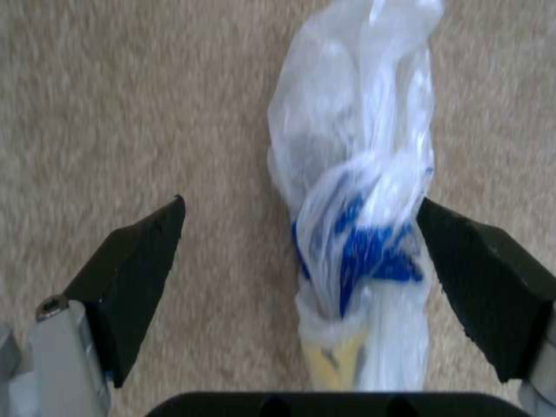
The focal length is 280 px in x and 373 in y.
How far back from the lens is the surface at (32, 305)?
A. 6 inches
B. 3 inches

A. 6 inches

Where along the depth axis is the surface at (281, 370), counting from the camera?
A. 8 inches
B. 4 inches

A. 8 inches

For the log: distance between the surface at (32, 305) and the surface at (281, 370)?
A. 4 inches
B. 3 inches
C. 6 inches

C. 6 inches

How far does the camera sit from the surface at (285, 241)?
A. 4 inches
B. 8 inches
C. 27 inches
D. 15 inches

B. 8 inches

